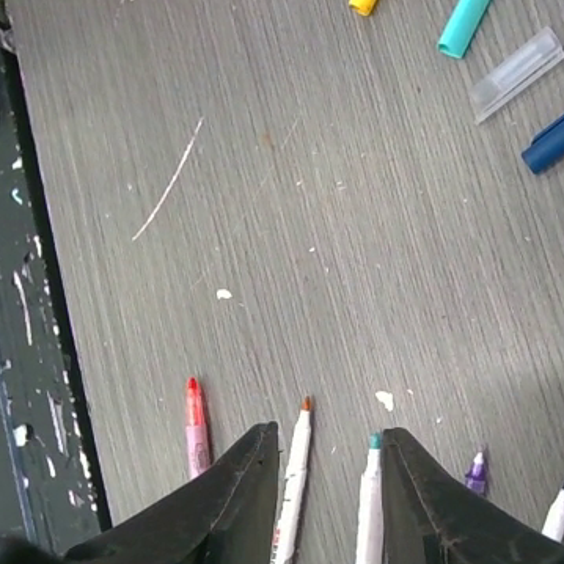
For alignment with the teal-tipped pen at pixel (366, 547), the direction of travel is right.
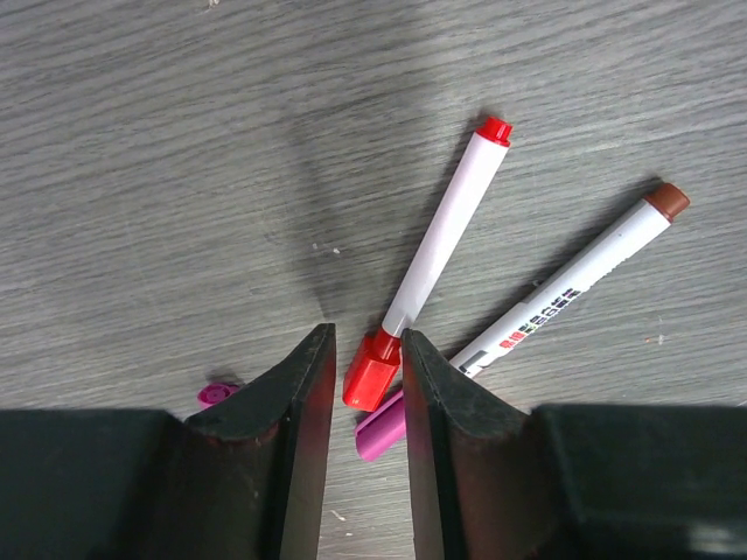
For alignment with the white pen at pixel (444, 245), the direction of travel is right.
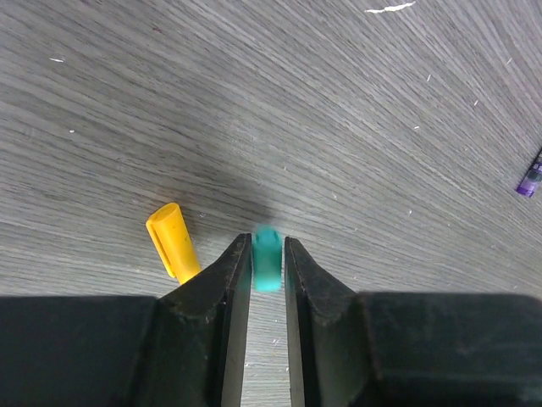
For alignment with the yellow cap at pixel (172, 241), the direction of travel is left.
